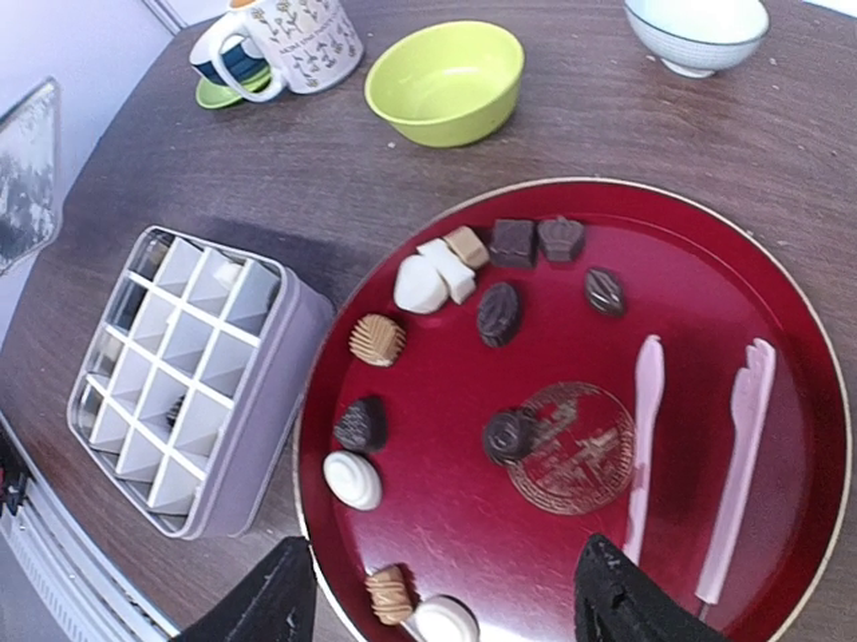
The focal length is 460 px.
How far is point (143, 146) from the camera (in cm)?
48.8
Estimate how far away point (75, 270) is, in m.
0.45
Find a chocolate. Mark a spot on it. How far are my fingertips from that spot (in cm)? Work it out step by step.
Where the fingertips would meet: pixel (442, 560), depth ≈ 9.2 cm
Chocolate: pixel (501, 313), depth ≈ 24.4 cm
Ahead = object depth - fingertip depth = 24.4 - 9.2 = 15.2 cm
Right of the fingertips ≈ 3.4 cm
Down from the fingertips ≈ -5.7 cm
Distance = √(ahead² + right² + down²) = √(15.2² + 3.4² + (-5.7)²) = 16.6 cm
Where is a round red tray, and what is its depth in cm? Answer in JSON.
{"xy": [474, 538], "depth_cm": 22.1}
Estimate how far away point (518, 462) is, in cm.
22.8
